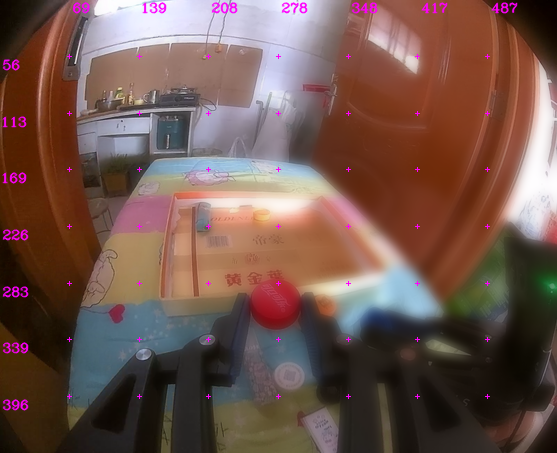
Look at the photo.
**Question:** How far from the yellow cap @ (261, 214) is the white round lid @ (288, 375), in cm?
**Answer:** 26.5 centimetres

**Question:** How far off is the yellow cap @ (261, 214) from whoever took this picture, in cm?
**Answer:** 36.8 centimetres

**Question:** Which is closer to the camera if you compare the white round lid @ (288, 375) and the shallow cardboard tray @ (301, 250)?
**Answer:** the white round lid

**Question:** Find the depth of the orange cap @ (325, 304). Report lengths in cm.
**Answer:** 24.6 centimetres

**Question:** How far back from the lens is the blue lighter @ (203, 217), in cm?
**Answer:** 32.3 centimetres

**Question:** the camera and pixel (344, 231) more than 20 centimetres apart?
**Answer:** yes

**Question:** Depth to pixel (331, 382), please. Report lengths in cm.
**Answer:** 6.5 centimetres

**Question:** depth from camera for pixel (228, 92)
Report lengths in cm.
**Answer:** 164.0 centimetres

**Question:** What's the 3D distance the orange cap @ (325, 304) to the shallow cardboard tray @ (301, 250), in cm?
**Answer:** 10.3 centimetres

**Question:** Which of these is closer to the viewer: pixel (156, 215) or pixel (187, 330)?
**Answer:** pixel (187, 330)

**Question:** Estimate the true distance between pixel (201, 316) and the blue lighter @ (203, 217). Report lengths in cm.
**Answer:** 16.7 centimetres

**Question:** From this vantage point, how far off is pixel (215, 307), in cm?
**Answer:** 21.2 centimetres

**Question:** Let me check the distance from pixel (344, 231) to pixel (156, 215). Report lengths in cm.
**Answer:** 34.0 centimetres

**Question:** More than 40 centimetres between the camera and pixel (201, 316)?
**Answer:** no

